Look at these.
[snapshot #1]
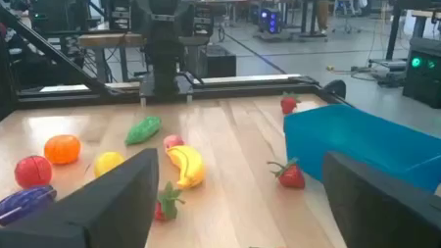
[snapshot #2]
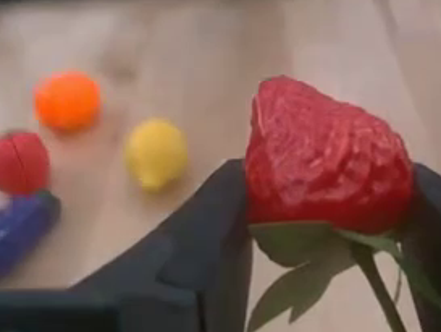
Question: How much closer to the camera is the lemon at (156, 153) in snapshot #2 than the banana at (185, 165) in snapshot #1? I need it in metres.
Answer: 0.082

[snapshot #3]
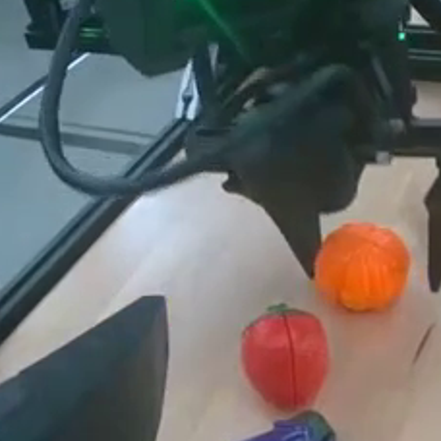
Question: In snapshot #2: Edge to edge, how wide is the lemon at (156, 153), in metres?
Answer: 0.043

